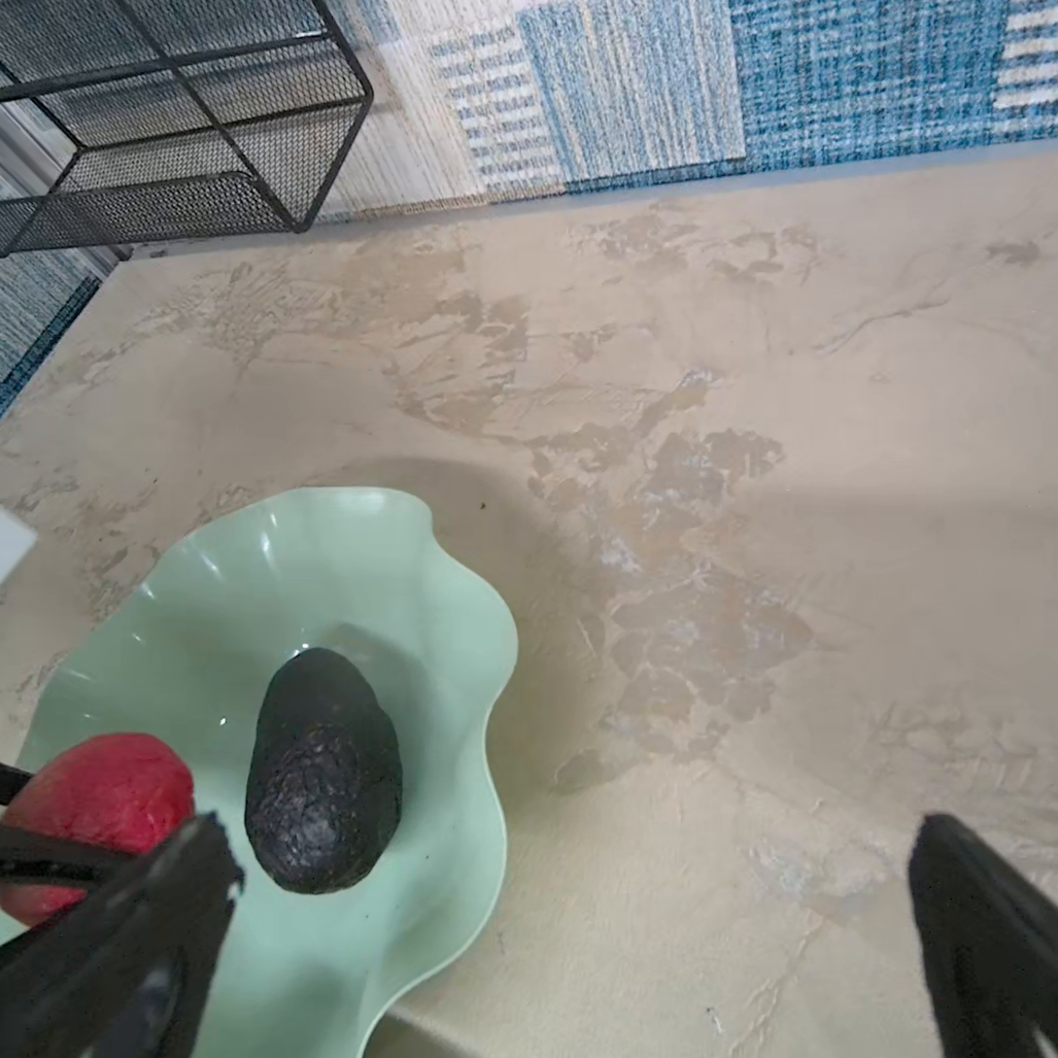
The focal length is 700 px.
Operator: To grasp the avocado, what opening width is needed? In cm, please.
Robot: 5.5
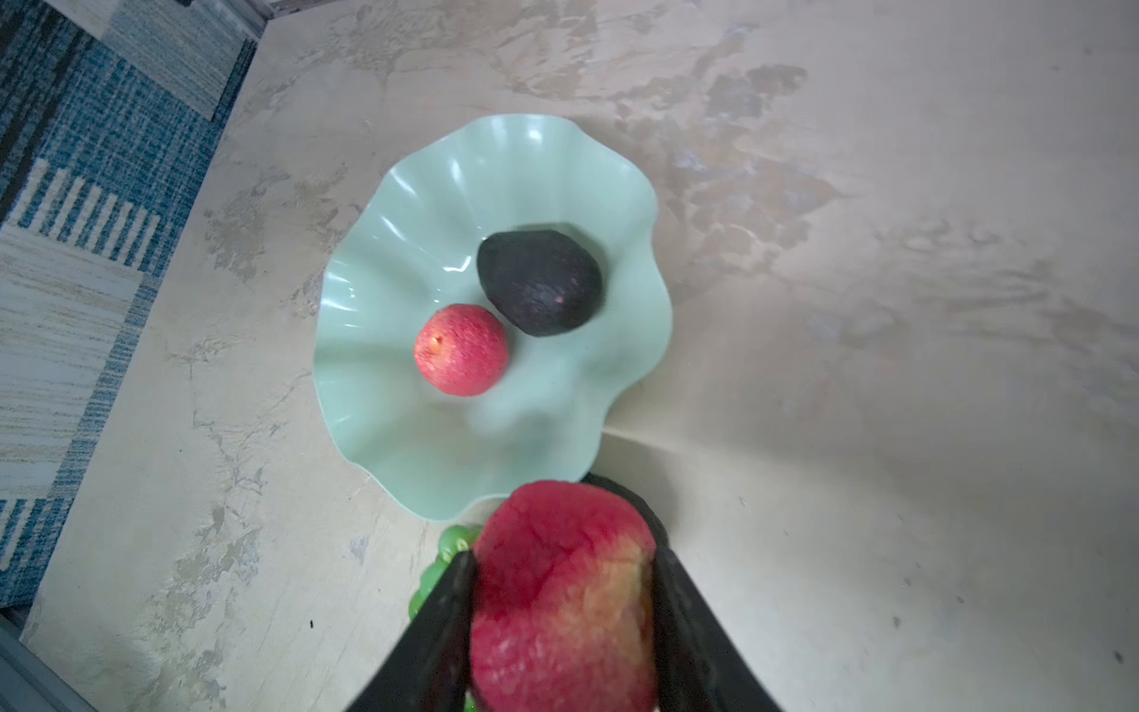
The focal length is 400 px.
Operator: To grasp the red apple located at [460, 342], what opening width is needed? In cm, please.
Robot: 5.4
